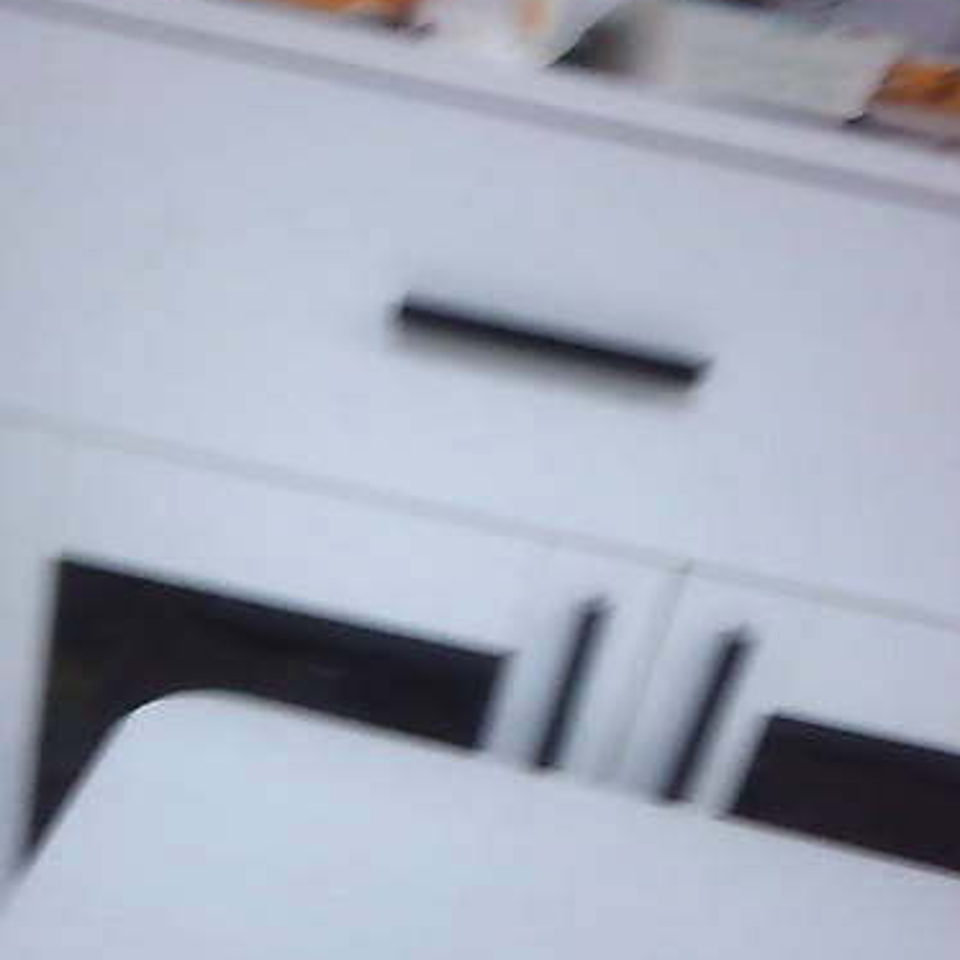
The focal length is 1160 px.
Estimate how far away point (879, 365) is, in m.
0.552
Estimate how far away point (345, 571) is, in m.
0.626
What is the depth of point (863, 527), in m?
0.587
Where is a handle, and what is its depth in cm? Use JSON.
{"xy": [417, 314], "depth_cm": 54.9}
